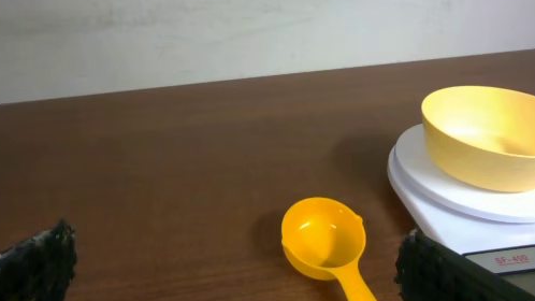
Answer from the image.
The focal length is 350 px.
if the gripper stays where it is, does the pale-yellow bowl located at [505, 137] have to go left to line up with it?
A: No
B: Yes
B
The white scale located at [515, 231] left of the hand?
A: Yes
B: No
B
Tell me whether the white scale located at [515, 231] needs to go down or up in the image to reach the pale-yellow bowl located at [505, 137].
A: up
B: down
A
